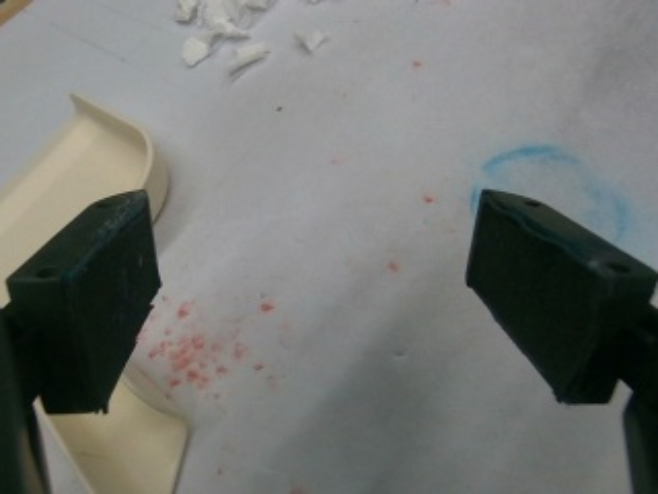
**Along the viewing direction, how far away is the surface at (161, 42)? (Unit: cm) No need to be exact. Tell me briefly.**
Looks like 26 cm.

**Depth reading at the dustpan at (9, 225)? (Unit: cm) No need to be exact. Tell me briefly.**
About 21 cm.

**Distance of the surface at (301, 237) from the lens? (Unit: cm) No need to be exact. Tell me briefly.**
Roughly 17 cm from the viewpoint.

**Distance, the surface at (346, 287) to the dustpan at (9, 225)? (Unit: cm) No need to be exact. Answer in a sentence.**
It comes to 17 cm.

